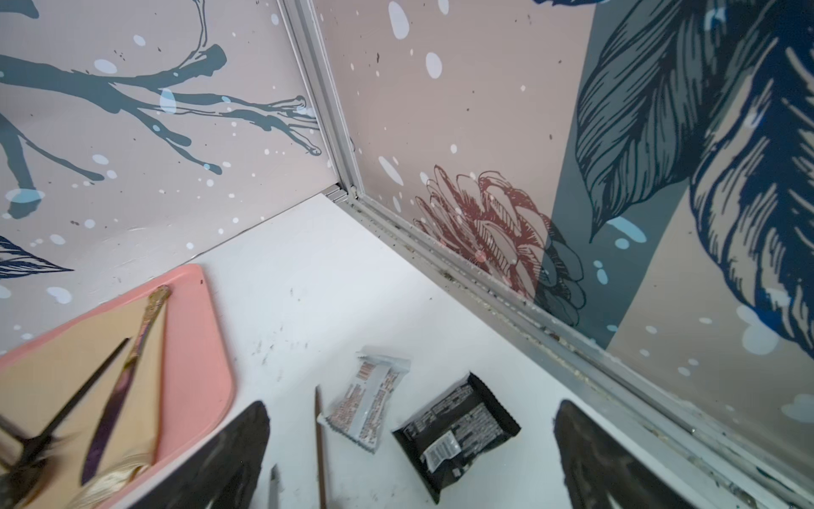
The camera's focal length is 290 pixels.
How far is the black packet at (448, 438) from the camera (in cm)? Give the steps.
True size ≈ 8.1 cm
Edge pixels: (414, 468), (497, 399)
Size in pixels = √((497 - 414)² + (468 - 399)²) = 108 px
Distance = focal length · true size / size in pixels = 290 · 8.1 / 108 = 21.8 cm
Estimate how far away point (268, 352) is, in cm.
31.7
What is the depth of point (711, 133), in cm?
17.2
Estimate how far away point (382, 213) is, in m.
0.547
